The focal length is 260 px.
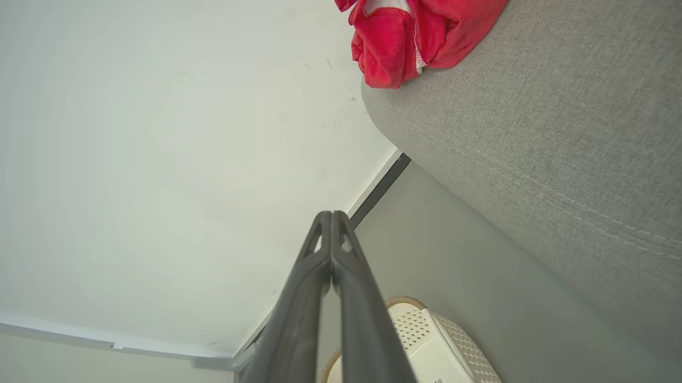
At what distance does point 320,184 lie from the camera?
71.9 cm

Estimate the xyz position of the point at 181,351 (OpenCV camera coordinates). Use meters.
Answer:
(-0.586, 0.515, 0.927)

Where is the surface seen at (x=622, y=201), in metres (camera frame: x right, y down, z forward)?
(0.146, -0.005, 0.127)

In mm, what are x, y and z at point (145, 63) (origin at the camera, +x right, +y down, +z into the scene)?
(-378, -286, 481)

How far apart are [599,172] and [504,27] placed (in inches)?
5.42

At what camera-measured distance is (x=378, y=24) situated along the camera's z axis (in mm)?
236

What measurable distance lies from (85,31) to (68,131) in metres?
0.205

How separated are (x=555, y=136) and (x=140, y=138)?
2.306 feet

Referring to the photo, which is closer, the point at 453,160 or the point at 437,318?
the point at 453,160

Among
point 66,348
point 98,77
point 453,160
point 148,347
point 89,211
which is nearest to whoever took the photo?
point 453,160

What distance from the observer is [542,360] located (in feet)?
1.198

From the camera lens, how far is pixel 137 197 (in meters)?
0.619

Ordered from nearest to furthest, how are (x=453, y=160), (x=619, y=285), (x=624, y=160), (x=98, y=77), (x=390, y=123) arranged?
(x=624, y=160) < (x=619, y=285) < (x=453, y=160) < (x=390, y=123) < (x=98, y=77)

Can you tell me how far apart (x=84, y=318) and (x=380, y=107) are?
1.090 metres

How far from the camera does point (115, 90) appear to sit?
0.490 metres

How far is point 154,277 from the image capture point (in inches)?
30.03

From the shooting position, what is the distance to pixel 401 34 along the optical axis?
9.15 inches

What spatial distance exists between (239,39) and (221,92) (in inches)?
4.31

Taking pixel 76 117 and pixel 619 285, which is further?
pixel 76 117

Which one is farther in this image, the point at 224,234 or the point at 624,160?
the point at 224,234

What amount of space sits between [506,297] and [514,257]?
7.1cm

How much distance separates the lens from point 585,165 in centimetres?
14.0

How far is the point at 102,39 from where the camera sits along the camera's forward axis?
44.1 cm
